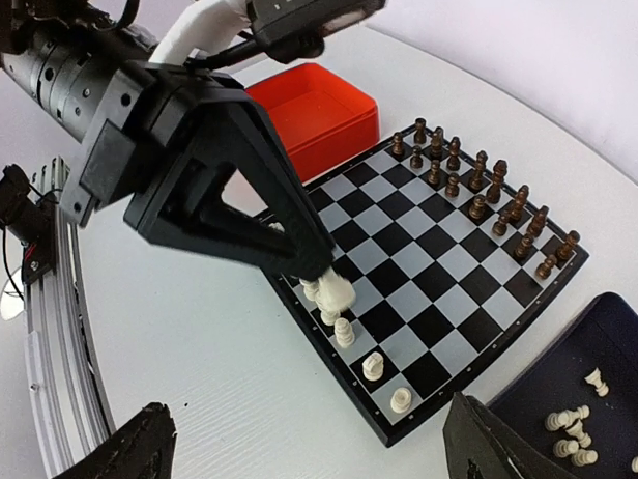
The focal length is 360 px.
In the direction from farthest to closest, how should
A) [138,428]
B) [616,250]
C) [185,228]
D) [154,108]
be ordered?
[616,250] > [185,228] > [154,108] > [138,428]

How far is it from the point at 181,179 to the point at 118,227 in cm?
41.2

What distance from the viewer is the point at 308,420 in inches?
11.12

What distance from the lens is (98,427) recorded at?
0.291 meters

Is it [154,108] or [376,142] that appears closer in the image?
[154,108]

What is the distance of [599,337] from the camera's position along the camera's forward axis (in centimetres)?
26.7

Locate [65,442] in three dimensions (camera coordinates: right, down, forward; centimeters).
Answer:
(-27.6, 22.2, 27.6)

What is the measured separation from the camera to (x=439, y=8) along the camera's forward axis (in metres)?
0.541

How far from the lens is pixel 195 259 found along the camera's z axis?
0.405 metres

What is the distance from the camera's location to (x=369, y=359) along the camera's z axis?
25.5 cm

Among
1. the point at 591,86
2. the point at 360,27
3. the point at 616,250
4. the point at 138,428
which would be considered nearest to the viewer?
the point at 138,428

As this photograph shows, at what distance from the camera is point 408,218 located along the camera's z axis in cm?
36.9

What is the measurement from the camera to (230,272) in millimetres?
386

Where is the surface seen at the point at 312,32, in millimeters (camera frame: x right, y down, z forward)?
(-2, -73, 112)

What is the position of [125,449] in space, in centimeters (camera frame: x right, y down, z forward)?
(-4.5, 4.9, 6.4)

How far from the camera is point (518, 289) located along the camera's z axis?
30.2 centimetres

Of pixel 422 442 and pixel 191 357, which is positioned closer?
pixel 422 442

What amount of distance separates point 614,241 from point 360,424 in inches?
13.91

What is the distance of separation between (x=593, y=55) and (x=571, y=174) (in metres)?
0.181

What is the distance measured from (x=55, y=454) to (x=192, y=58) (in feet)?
1.364

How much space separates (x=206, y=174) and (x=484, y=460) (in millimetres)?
130

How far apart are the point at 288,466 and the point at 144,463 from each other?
0.233m
